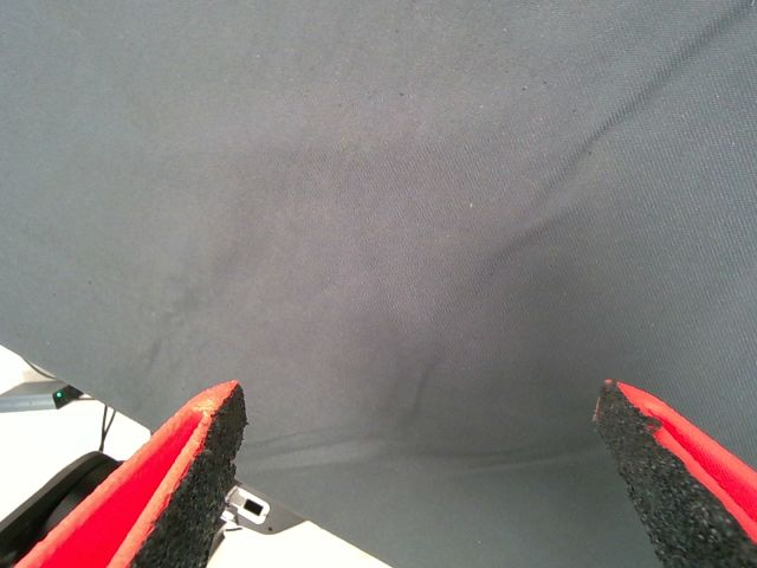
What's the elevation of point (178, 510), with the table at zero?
It's 129 mm up.
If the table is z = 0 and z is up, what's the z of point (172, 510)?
Its height is 130 mm.
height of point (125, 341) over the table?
Its height is 0 mm.
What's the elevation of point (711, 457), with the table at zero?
Its height is 112 mm.
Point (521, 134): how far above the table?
It's 0 mm up.
